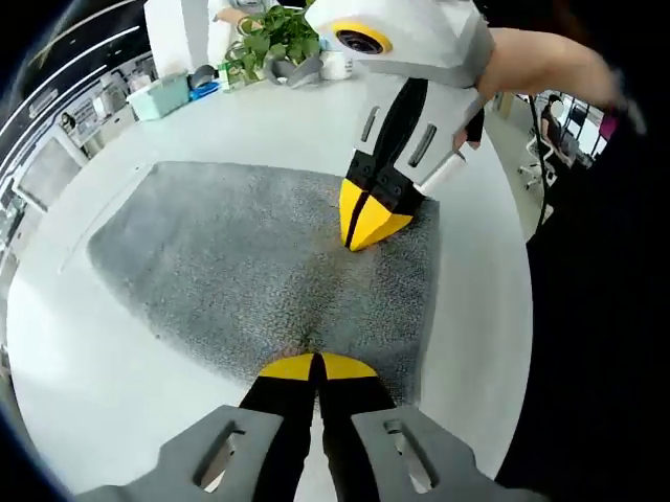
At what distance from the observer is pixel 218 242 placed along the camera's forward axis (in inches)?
6.29

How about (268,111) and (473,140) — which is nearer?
(473,140)

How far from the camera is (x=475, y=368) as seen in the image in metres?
0.114

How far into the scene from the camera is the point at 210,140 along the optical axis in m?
0.293

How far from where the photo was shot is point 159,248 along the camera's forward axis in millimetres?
162

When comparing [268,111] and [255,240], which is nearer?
[255,240]

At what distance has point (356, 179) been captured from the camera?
13.9 centimetres

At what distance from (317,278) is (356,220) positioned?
48 mm

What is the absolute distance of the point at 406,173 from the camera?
10.9 cm

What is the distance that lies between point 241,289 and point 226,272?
0.061 ft

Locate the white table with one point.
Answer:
[104, 409]

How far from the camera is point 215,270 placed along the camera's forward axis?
144 millimetres

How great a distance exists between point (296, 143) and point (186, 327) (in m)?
0.247

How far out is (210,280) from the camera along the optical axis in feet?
0.455

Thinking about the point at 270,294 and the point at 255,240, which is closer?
the point at 270,294

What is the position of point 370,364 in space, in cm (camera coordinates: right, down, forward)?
(2.5, 6.0, 10.9)

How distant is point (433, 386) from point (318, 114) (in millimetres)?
397

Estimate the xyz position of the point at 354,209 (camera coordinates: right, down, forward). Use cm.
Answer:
(2.0, -3.0, 14.6)
